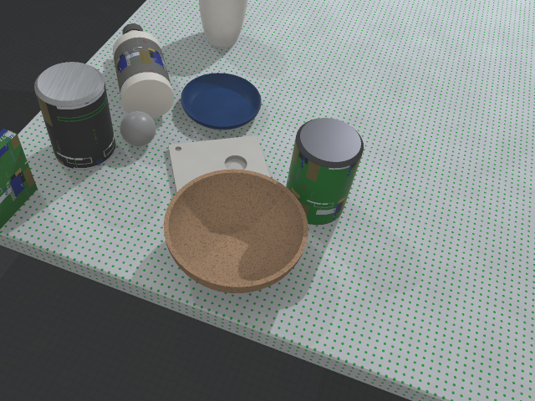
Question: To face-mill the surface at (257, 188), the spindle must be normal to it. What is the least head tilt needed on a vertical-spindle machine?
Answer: About 70°.

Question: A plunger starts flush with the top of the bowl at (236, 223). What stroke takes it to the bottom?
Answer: About 5 centimeters.

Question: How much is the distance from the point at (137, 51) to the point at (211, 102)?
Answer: About 12 centimeters.

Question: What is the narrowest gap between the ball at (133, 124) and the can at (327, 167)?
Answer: About 18 centimeters.

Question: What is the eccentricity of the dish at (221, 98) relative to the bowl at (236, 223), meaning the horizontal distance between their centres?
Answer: About 24 centimeters.

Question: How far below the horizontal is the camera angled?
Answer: About 51°.

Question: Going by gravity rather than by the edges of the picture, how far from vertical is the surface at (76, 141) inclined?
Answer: About 0°.

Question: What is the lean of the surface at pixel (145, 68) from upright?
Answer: About 85°.

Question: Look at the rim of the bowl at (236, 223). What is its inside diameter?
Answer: About 14 centimeters.

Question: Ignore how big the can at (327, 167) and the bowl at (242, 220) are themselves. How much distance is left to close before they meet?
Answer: About 1 centimeter.

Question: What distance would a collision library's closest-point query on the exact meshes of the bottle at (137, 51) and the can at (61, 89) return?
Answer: About 3 centimeters.

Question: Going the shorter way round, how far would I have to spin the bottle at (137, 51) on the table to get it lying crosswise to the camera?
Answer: About 74°.

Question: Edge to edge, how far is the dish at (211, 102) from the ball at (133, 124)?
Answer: About 5 centimeters.

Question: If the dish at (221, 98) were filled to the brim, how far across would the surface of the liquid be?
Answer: About 11 centimeters.

